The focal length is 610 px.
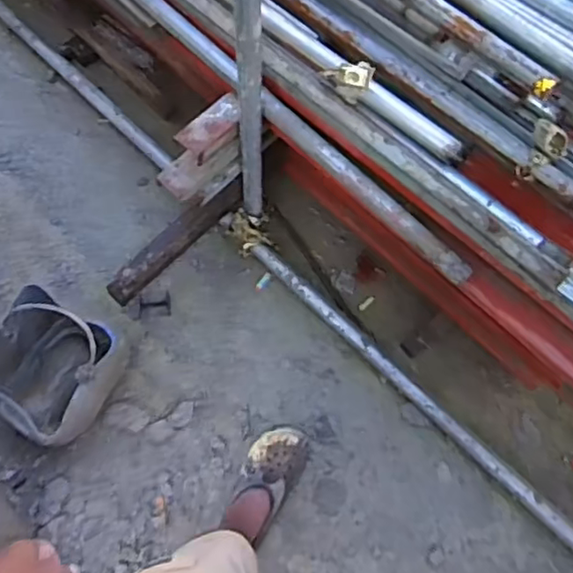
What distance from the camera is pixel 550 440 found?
1.578 m

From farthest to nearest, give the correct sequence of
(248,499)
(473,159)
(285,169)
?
1. (285,169)
2. (248,499)
3. (473,159)

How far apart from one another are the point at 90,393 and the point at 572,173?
1112 mm

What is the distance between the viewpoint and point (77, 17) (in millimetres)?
1832

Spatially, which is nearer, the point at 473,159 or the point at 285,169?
the point at 473,159

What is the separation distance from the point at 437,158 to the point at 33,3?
1487 millimetres

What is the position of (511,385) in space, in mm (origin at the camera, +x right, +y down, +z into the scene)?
(570, 228, 1603)

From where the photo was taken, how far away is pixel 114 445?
1.551 meters

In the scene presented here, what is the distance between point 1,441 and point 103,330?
382 millimetres

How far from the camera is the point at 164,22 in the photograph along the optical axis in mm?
1321

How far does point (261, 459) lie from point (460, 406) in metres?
0.499

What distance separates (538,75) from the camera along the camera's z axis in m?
0.971

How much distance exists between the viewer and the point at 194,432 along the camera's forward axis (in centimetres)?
156.1

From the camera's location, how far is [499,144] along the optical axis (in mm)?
1079

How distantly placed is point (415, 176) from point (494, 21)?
1.100 ft

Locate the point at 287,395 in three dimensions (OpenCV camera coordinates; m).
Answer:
(0.007, 0.248, 1.613)

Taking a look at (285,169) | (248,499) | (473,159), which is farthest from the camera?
(285,169)

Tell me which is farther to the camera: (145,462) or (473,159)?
(145,462)

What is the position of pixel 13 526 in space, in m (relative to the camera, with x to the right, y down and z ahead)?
(-0.545, 0.456, 1.398)

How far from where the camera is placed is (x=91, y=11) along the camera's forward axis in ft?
6.043

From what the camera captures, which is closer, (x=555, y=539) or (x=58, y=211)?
(x=555, y=539)

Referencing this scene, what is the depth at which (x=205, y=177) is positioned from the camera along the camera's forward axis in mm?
1349

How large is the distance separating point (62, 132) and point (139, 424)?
853 millimetres
